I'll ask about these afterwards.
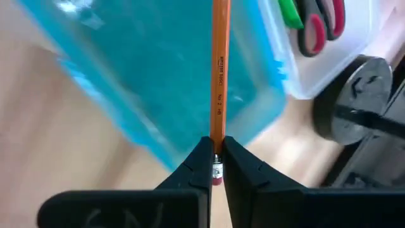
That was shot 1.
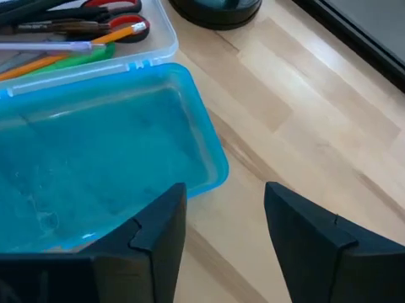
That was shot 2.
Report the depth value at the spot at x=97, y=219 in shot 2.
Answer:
Depth: 243 millimeters.
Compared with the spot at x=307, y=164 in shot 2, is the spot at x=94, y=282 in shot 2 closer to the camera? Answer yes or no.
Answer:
Yes.
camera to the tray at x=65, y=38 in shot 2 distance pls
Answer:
About 289 millimeters from the camera.
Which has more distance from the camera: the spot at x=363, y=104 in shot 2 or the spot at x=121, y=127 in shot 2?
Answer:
Probably the spot at x=363, y=104 in shot 2.
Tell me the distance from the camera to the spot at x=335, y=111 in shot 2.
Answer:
The depth is 327 millimeters.
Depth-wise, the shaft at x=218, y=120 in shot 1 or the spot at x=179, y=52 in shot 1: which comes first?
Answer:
The closer one is the shaft at x=218, y=120 in shot 1.
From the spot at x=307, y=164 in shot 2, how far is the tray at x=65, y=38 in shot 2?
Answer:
It comes to 291 millimeters.
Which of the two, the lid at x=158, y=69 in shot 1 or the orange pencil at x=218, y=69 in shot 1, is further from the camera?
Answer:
The lid is further.
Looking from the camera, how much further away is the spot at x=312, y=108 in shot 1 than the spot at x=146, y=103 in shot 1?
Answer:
That's about 101 millimeters.
